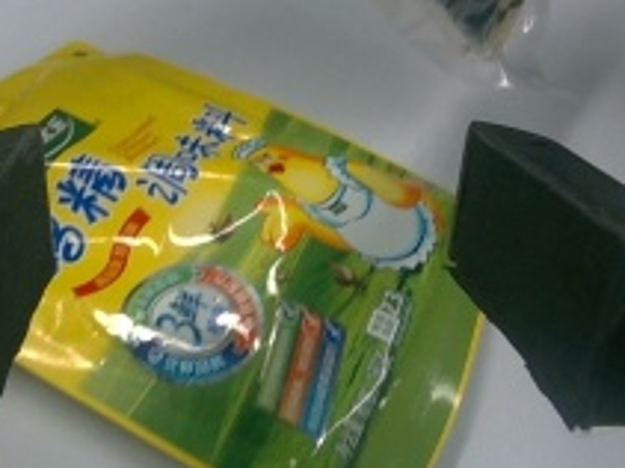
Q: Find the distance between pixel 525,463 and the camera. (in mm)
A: 206 mm
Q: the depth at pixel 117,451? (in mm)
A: 177 mm
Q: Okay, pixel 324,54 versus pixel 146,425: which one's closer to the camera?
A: pixel 146,425
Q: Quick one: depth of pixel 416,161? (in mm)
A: 283 mm
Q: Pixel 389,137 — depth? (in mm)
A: 290 mm
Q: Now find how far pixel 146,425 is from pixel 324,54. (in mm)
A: 211 mm
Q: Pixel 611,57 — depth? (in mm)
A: 370 mm
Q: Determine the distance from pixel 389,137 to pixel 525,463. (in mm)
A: 142 mm
